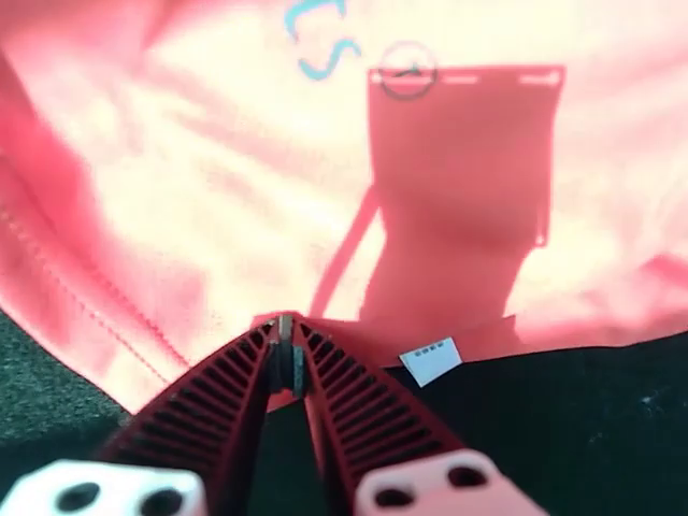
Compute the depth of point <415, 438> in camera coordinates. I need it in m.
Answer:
Its depth is about 0.086 m.
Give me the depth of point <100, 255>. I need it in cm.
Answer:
It's about 12.1 cm away.
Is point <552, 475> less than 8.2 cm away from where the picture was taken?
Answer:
no
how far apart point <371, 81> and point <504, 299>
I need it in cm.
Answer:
About 6.7 cm apart.
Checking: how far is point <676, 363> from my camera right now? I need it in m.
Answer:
Its depth is about 0.147 m.
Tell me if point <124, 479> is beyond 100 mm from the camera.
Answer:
no
